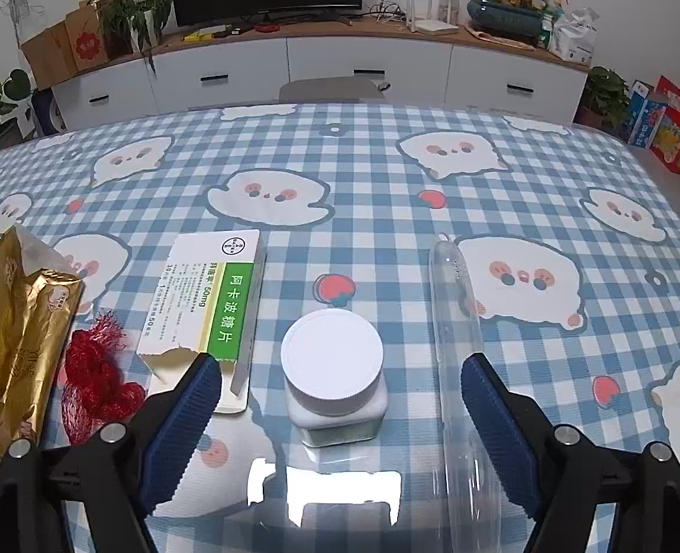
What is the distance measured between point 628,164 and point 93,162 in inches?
25.76

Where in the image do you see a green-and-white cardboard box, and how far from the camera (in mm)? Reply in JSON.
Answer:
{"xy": [211, 305], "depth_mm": 193}

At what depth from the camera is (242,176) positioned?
305 millimetres

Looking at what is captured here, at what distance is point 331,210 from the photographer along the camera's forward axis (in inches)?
10.80

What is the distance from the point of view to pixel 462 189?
29.0 cm

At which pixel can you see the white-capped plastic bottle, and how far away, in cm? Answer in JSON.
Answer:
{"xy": [334, 377], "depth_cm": 12.1}

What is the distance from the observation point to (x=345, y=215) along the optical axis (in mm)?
270

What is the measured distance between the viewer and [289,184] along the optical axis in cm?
29.5

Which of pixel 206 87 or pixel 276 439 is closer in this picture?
pixel 276 439

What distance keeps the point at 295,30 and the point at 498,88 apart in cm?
76.0

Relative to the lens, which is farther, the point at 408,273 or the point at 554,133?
the point at 554,133

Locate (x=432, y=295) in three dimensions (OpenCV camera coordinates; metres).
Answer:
(0.058, 0.012, 0.222)

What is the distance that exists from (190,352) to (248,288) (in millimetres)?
49

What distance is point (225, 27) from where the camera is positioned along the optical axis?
1083mm

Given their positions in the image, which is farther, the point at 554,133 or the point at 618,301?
the point at 554,133

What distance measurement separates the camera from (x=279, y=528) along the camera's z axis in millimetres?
141

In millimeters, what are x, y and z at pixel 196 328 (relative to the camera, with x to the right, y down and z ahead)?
(-77, 28, 183)

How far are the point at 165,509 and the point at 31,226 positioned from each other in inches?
12.53

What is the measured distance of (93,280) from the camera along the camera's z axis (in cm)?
23.4
